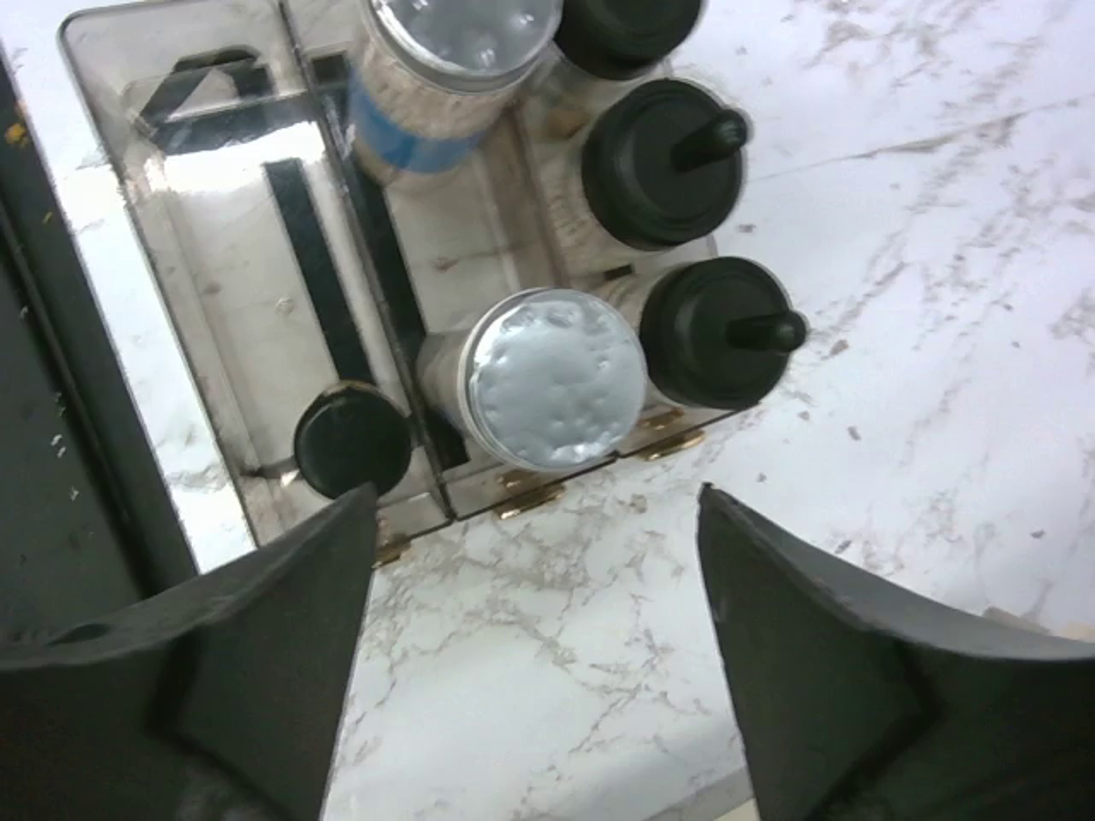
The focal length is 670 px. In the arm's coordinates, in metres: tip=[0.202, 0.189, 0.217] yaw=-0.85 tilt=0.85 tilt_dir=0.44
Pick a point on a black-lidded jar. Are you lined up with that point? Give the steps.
Black-lidded jar: pixel (721, 329)
Where the gripper would land if lowered vertically: (419, 428)
Error right in the image ≈ 0.103 m
Error up in the image ≈ 0.045 m
Image right, in the arm's axes = (cos(yaw), sin(yaw)) = (cos(-0.85), sin(-0.85)) = (0.660, -0.751)
Image up, in the arm's axes = (-sin(yaw), cos(yaw)) = (0.751, 0.660)
Move = error right * image right + error up * image up = 0.103 * (0.660, -0.751) + 0.045 * (0.751, 0.660) = (0.102, -0.048) m
Goal = tip + move = (0.202, 0.189) + (0.102, -0.048) = (0.304, 0.141) m
Distance to move = sqrt(0.102^2 + (-0.048)^2) = 0.113 m
Lined up (within 0.02 m)? 0.113 >= 0.02, so no
